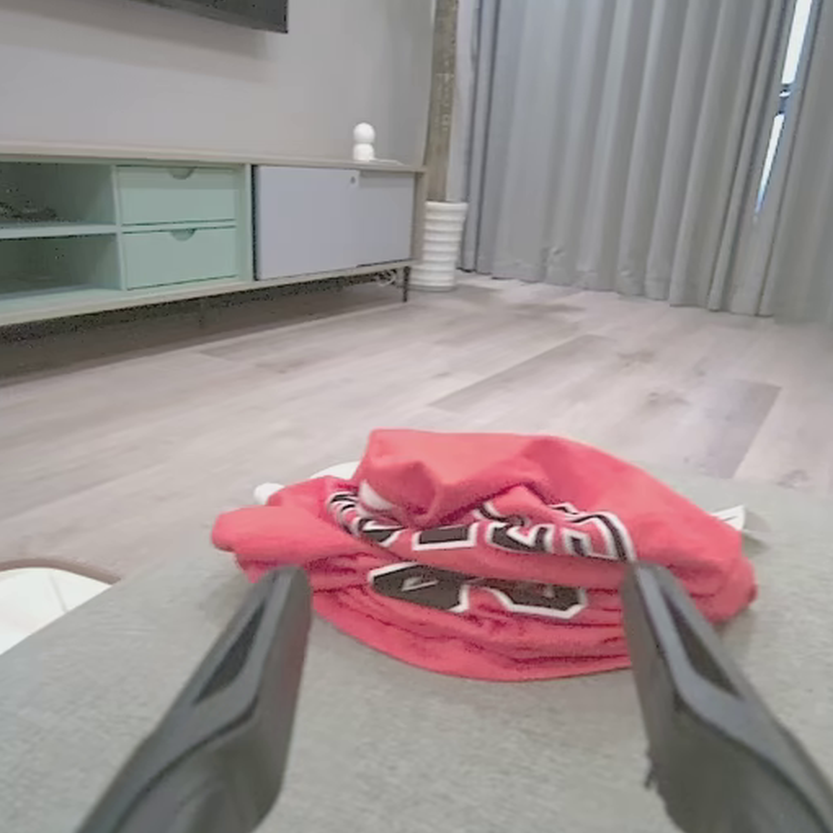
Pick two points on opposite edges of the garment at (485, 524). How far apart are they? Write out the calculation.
True size ≈ 9.7 cm
Opposite edges: (478, 678), (490, 433)
Apparent size = √((490 − 478)² + (678 − 433)²) = 245 px
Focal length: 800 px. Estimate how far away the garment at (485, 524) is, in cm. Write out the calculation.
Depth = focal length × true size / apparent size = 800 × 9.7 / 245 = 31.7 cm
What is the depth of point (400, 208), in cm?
296.1
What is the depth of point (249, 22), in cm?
242.3
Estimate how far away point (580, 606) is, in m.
0.30
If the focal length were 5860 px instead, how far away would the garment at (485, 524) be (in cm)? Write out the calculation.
Depth = focal length × true size / apparent size = 5860 × 9.7 / 245 = 232.0 cm
